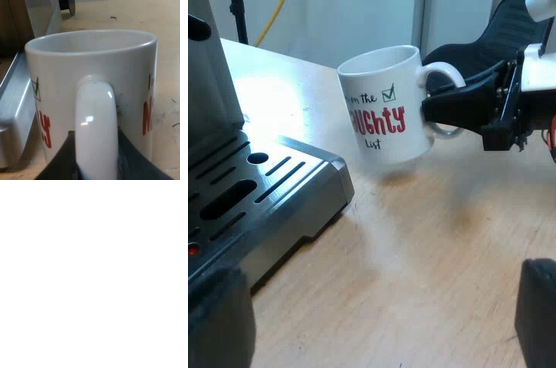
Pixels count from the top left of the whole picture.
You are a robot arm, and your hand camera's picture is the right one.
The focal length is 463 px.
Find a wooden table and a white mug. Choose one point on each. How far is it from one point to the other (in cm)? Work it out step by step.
Wooden table: pixel (442, 253), depth ≈ 40.9 cm
White mug: pixel (383, 103), depth ≈ 42.1 cm
Gap across the image ≈ 14.3 cm
Depth gap = 42.1 − 40.9 = 1.2 cm
Distance = √(gap across the image² + depth gap²) = √(14.3² + 1.2²) = 14.4 cm
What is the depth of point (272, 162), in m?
0.411
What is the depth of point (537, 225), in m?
0.442
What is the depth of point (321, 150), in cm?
43.5
